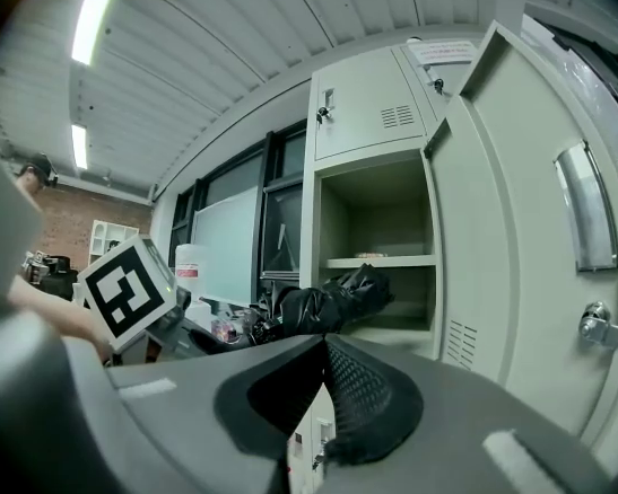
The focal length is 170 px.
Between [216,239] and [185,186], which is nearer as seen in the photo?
[216,239]

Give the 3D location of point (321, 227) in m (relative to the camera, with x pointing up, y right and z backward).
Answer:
(0.046, 0.029, -0.396)

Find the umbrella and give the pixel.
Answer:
[325,298]

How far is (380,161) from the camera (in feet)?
1.03

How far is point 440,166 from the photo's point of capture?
0.23m

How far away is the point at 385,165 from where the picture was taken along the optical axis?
0.32m

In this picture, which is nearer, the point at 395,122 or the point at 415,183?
the point at 395,122

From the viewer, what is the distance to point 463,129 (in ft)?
0.46

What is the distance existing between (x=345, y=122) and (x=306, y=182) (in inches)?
6.98

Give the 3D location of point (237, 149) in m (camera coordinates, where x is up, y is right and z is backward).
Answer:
(1.156, -0.857, -1.819)

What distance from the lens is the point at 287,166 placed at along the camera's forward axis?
5.120 ft

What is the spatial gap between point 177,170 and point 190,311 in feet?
7.63

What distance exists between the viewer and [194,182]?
244.2 centimetres

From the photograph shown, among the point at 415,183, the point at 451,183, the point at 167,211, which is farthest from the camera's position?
the point at 167,211

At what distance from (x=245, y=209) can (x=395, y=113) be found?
1.59m

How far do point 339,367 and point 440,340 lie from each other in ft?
0.80

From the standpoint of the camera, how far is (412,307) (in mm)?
552

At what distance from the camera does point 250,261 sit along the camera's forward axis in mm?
1513
